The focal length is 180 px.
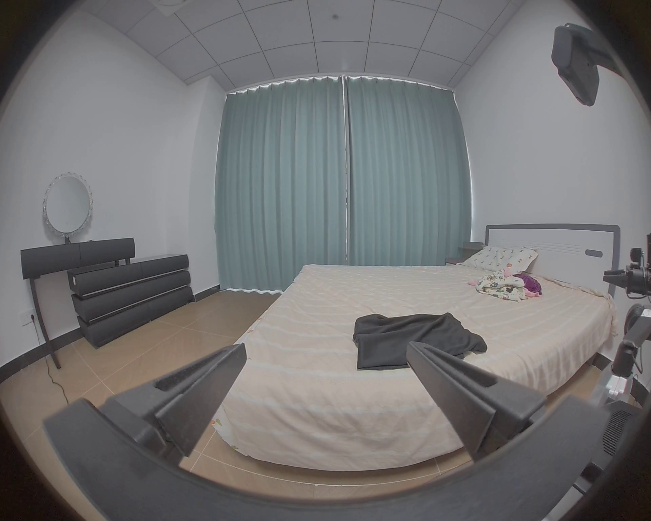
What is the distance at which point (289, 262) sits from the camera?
2.116 metres

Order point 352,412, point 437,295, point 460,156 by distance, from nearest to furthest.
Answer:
point 352,412, point 437,295, point 460,156

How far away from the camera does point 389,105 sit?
5.628 feet

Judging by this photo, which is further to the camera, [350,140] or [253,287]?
[253,287]

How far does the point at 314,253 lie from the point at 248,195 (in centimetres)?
110.9

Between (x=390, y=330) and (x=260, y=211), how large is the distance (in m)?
2.019

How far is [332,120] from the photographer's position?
1.803 metres

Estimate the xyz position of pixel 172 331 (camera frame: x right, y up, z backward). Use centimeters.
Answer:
(-119.1, -55.7, -105.4)

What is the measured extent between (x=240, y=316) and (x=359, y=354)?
1446mm

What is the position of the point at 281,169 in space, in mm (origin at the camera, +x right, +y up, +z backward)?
(-515, 1094, -1951)

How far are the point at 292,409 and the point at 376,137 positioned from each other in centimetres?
243.5

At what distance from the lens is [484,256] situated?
4.526ft

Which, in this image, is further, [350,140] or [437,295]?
[350,140]

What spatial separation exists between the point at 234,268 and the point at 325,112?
2321 mm

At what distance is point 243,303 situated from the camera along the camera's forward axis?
182.4 centimetres

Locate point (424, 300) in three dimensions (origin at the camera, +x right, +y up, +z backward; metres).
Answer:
(0.456, -0.181, -0.723)

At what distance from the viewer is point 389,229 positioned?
195.4 centimetres

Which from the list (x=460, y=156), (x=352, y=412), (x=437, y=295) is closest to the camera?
(x=352, y=412)

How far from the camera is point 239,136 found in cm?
191.4

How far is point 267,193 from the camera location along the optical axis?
6.585 feet

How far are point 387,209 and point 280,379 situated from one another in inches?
78.25

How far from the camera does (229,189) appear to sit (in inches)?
79.78

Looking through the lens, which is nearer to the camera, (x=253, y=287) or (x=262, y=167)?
(x=262, y=167)
